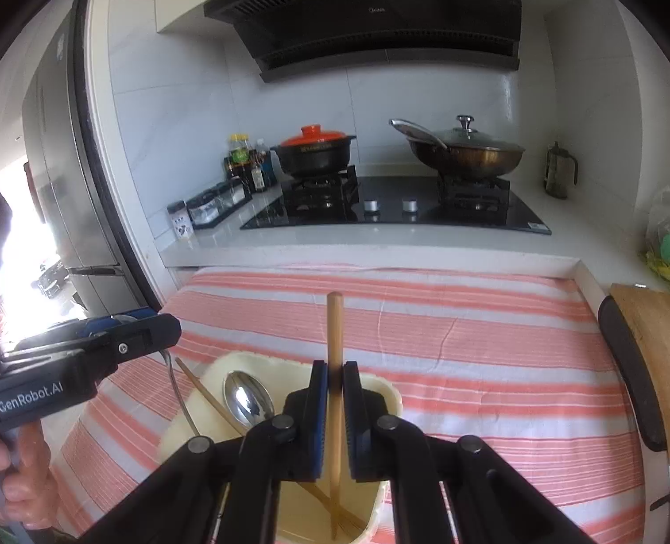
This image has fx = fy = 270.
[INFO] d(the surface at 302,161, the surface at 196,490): 737 mm
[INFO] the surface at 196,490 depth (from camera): 45 mm
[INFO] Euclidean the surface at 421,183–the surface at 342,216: 350 mm
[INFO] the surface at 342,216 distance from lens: 624 mm
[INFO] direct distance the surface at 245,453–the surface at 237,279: 534 mm
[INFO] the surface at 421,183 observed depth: 805 mm
